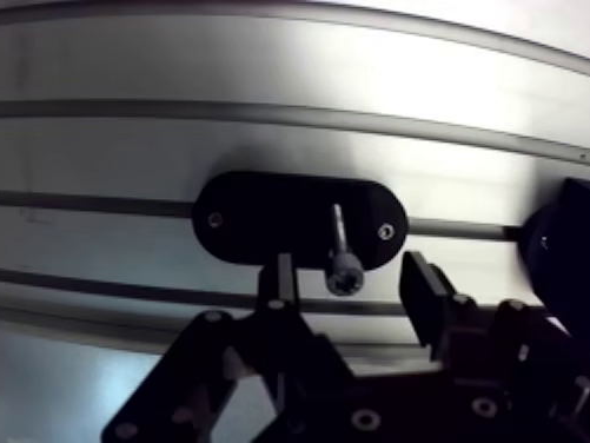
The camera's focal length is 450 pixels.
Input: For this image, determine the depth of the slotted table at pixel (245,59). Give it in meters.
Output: 0.195
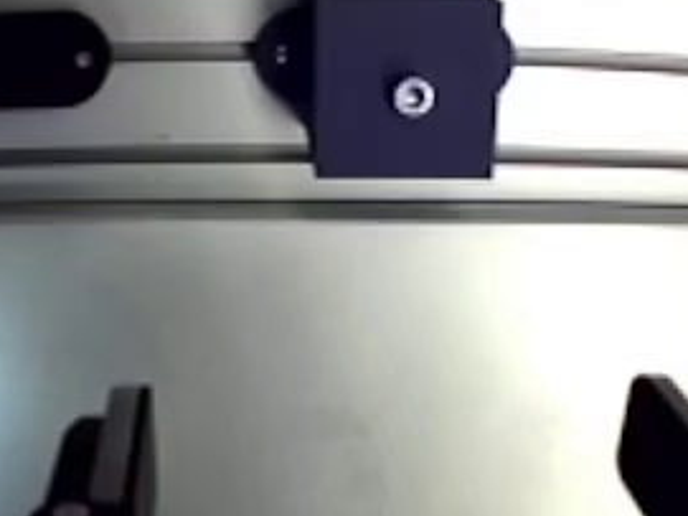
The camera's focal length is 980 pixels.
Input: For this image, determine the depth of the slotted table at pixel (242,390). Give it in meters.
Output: 0.508
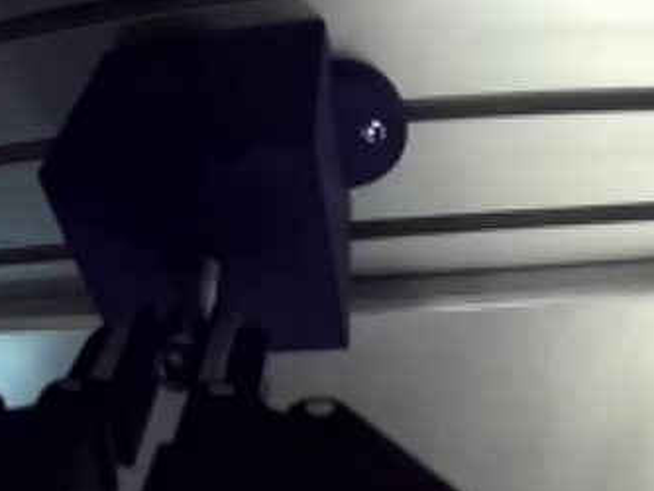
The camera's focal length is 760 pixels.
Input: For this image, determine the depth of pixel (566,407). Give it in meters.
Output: 0.334
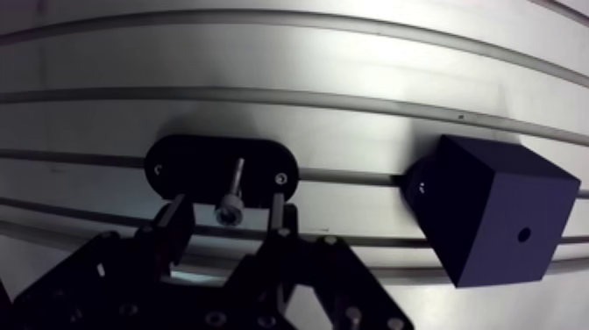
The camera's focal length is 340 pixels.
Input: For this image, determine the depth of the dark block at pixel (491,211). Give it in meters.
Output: 0.154
